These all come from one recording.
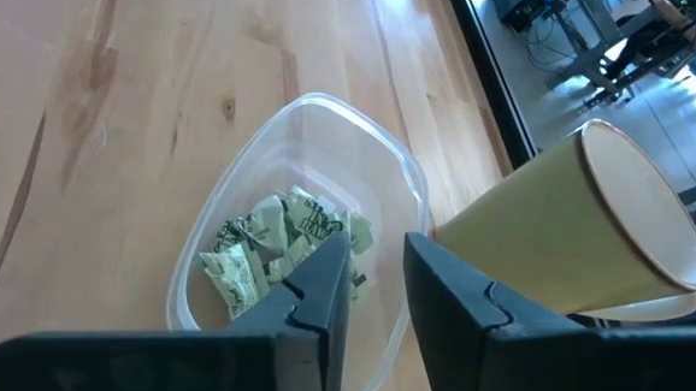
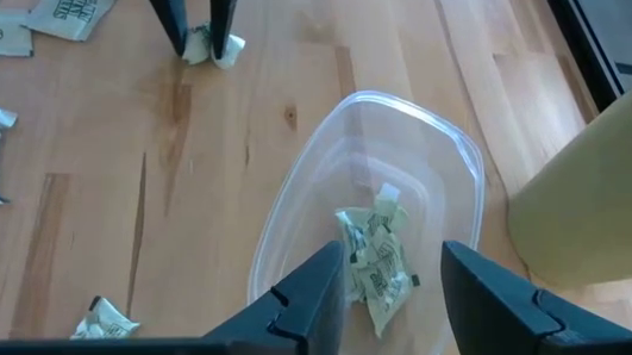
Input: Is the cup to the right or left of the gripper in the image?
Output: Right
